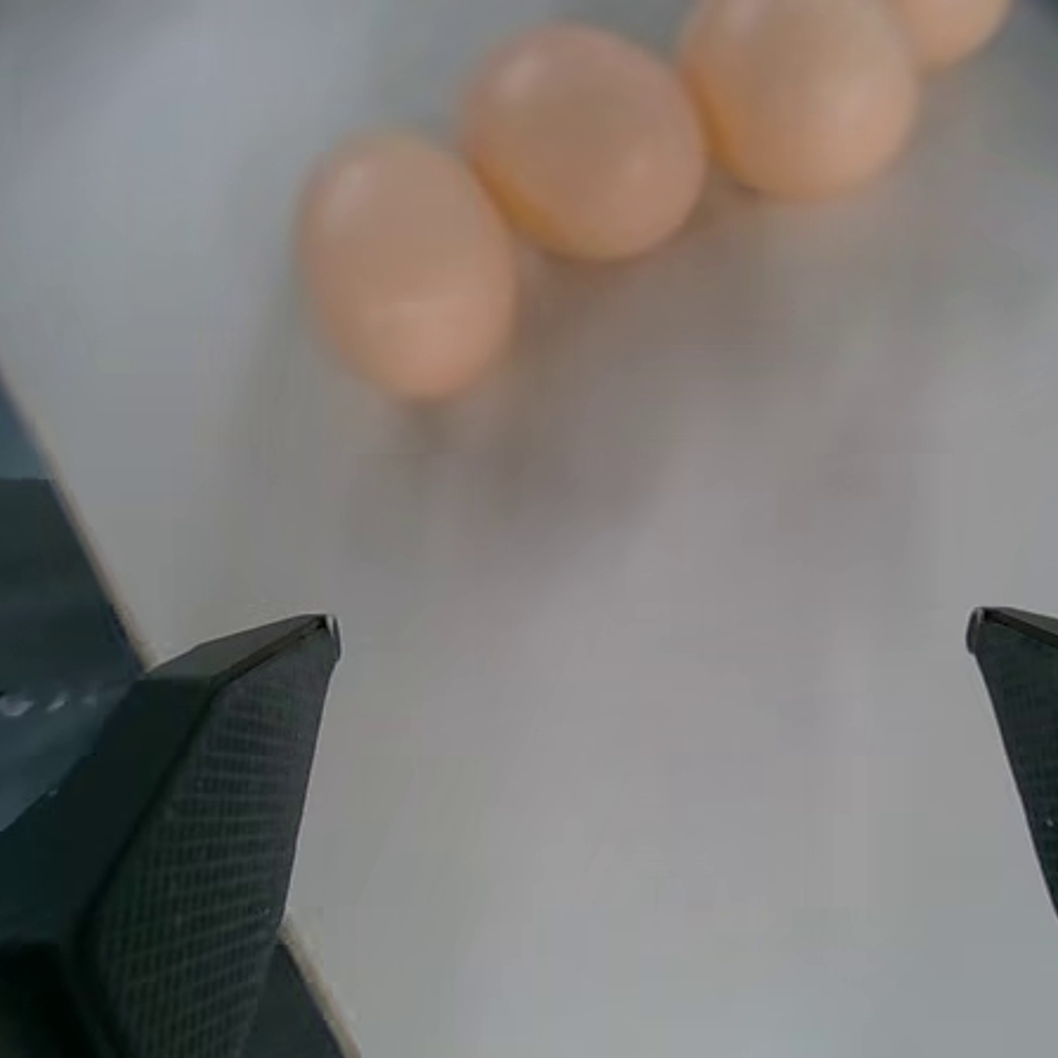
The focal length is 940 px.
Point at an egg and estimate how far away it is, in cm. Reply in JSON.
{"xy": [407, 249], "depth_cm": 15.7}
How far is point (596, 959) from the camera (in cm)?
14.2
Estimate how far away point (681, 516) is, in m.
0.17
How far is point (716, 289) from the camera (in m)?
0.19
